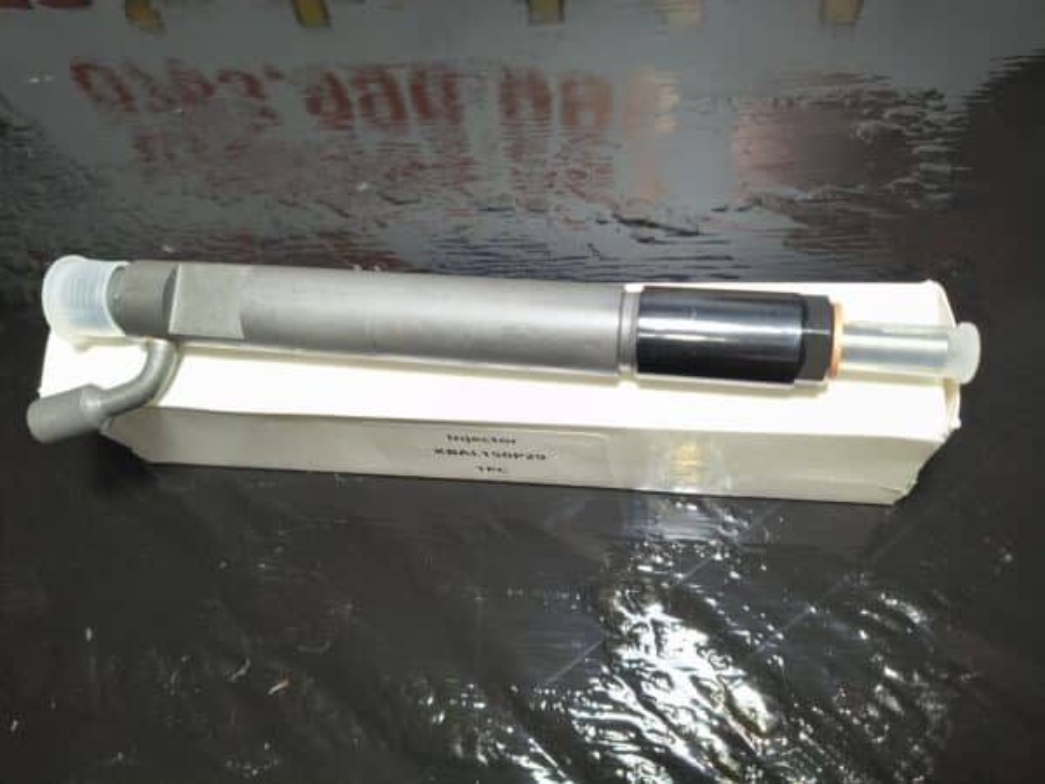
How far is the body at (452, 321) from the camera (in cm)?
20.0
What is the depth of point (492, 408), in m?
0.209
